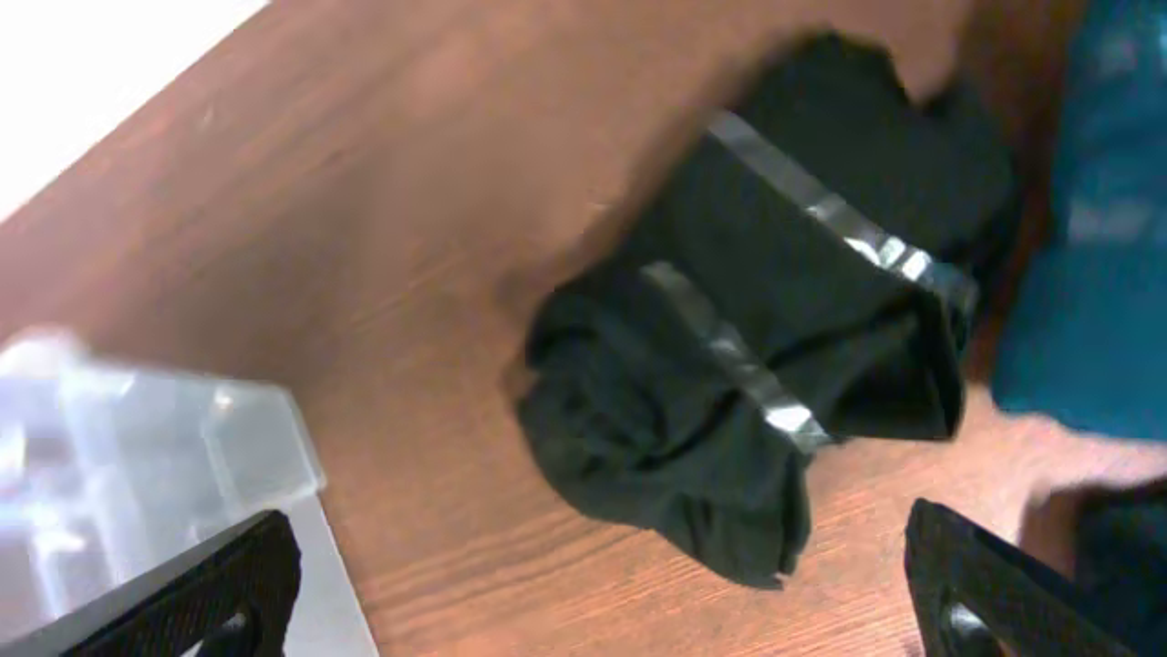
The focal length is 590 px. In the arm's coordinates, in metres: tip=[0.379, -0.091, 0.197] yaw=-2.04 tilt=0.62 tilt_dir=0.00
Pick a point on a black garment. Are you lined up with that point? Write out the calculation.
Black garment: at (662, 455)
Going straight down, the gripper lands at: (694, 454)
Gap right in the image ≈ -0.013 m
Gap up in the image ≈ -0.001 m
Image right, in the arm's axes = (cos(yaw), sin(yaw)) = (cos(-2.04), sin(-2.04)) = (-0.452, -0.892)
Image up, in the arm's axes = (-sin(yaw), cos(yaw)) = (0.892, -0.452)
Move = gap right * image right + gap up * image up = -0.013 * (-0.452, -0.892) + (-0.001) * (0.892, -0.452) = (0.005, 0.012) m
New position = tip + move = (0.379, -0.091) + (0.005, 0.012) = (0.384, -0.079) m
Distance to move = sqrt(0.005^2 + 0.012^2) = 0.013 m
Lined up (within 0.02 m)? 0.013 < 0.02, so yes
